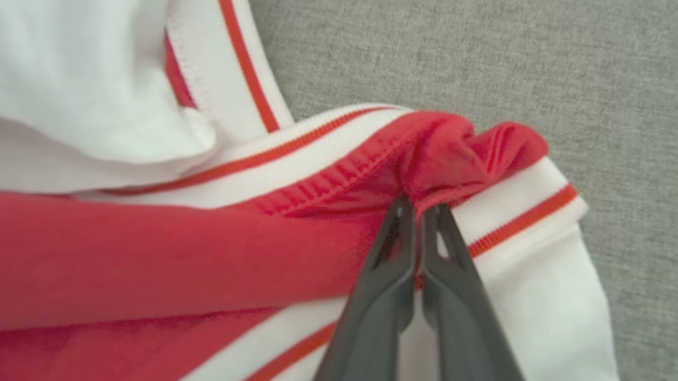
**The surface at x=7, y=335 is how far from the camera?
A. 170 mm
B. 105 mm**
B. 105 mm

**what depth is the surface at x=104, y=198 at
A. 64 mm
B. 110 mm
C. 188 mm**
B. 110 mm

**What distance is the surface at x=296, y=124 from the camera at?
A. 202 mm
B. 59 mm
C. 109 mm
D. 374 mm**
C. 109 mm

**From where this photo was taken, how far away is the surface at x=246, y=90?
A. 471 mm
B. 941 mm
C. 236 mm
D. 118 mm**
D. 118 mm

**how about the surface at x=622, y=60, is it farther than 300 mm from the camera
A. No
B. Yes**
A. No

